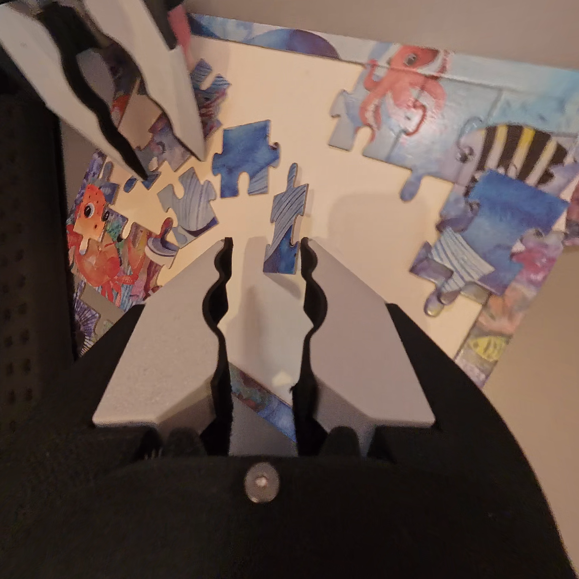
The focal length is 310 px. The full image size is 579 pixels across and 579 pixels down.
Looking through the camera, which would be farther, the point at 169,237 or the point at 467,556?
the point at 169,237

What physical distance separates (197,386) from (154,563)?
31 millimetres

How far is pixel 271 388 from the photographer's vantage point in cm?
18.0

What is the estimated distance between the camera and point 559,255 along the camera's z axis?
14.0cm

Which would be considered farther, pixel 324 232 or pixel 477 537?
pixel 324 232

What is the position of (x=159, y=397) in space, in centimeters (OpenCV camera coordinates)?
(-2.9, 2.3, 6.6)

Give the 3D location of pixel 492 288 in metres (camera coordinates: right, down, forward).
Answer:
(0.091, -0.001, 0.148)

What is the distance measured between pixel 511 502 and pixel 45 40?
0.229m

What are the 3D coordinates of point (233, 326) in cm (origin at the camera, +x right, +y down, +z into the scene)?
(-3.6, 2.2, 18.9)

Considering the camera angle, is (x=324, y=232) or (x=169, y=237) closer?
(x=324, y=232)

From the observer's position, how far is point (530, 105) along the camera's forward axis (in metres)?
0.143

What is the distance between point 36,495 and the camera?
1.96 inches

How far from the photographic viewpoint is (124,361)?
73mm

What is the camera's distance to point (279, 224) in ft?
0.592

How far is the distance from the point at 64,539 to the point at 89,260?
234 millimetres

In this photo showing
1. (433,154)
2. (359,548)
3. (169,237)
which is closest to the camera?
(359,548)

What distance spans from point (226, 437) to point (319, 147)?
0.179 metres

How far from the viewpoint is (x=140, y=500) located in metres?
0.048

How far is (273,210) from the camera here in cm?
18.2

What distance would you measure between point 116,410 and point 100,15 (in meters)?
0.169

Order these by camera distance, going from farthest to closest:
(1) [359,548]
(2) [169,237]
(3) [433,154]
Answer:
(2) [169,237] → (3) [433,154] → (1) [359,548]

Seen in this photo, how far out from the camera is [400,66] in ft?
0.525

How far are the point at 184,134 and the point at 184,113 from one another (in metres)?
0.012
